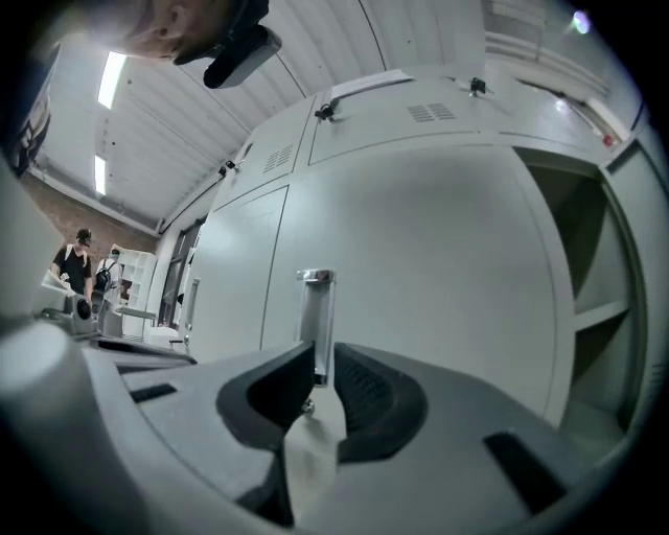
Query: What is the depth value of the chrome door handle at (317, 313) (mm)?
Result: 139 mm
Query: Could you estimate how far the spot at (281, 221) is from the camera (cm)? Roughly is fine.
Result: 21 cm
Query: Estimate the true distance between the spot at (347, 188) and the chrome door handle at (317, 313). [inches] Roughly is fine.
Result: 6 in
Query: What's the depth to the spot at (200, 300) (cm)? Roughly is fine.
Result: 25 cm
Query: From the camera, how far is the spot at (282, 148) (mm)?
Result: 287 mm
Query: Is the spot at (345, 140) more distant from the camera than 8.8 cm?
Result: Yep
